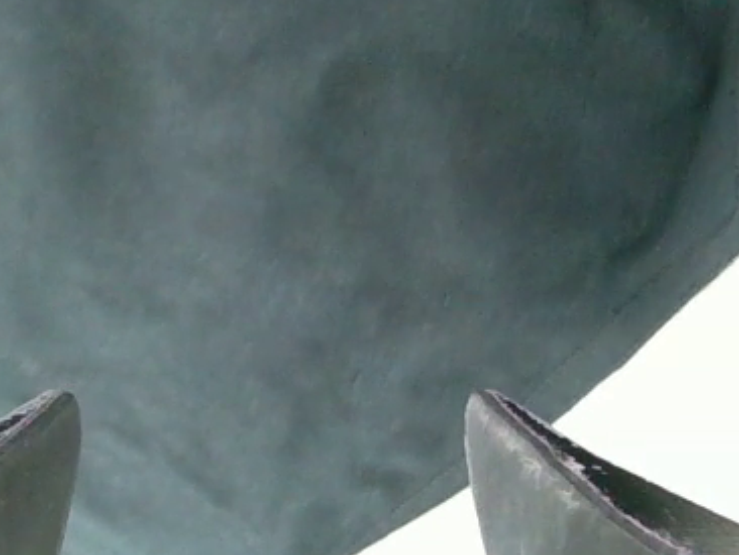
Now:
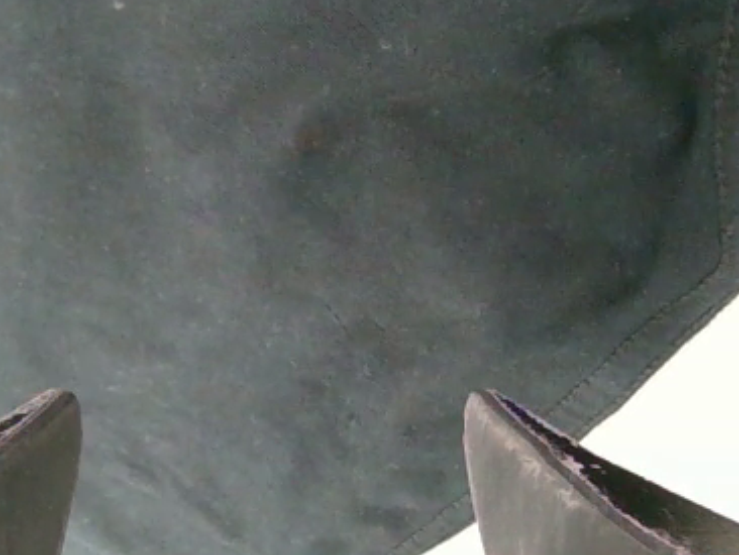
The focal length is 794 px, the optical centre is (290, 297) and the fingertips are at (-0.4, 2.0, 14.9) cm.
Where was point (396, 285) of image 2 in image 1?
[409, 241]
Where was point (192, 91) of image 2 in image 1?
[210, 39]
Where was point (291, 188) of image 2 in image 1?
[309, 139]
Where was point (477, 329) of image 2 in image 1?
[488, 285]
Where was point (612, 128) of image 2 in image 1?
[635, 80]
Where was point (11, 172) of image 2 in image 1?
[15, 120]
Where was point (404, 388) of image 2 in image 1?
[412, 345]
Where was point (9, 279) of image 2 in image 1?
[5, 234]
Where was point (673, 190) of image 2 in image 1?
[692, 143]
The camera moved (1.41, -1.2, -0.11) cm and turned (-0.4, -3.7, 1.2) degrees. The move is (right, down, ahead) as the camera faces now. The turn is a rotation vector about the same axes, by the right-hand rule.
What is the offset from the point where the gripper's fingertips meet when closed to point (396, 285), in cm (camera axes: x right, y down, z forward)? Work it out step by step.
Same point in image 1: (409, 241)
Lens distortion: small
Without the rotation = (409, 241) rotated by (0.4, 3.7, -1.2) degrees = (461, 232)
Shift in x = 461 - 396 = 65 px
Pixels from centre = 461 - 290 = 171 px
Depth = (focal length · move right - pixels from centre · move ahead) / shift = (794 · 1.41 - 171 · (-0.11)) / 65 = (1119.54 - (-18.81)) / 65 = 1138.35 / 65 = 17.5 cm
Right of the camera = (x - centre x) · depth / focal length = (396 - 290) · 17.5 / 794 = 2.3 cm
Down from the camera = (y - centre y) · depth / focal length = (285 - 297) · 17.5 / 794 = -0.3 cm
Offset = (right, down, depth) - fingertips = (2.3, -0.3, 17.5) - (-0.4, 2.0, 14.9) = (2.7, -2.3, 2.6) cm
Would the fingertips close on that exact spot? no
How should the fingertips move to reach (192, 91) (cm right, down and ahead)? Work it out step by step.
Same point in image 1: (210, 39)
Lens distortion: small
Without the rotation = (210, 39) rotated by (0.4, 3.7, -1.2) degrees = (256, 35)
Shift in x = 256 - 192 = 64 px
Pixels from centre = 256 - 290 = -34 px
Depth = (focal length · move right - pixels from centre · move ahead) / shift = (794 · 1.41 - (-34) · (-0.11)) / 64 = (1119.54 - 3.74) / 64 = 1115.8 / 64 = 17.4 cm
Right of the camera = (x - centre x) · depth / focal length = (192 - 290) · 17.4 / 794 = -2.1 cm
Down from the camera = (y - centre y) · depth / focal length = (91 - 297) · 17.4 / 794 = -4.5 cm
Offset = (right, down, depth) - fingertips = (-2.1, -4.5, 17.4) - (-0.4, 2.0, 14.9) = (-1.7, -6.5, 2.5) cm
Would the fingertips close on that exact spot? no
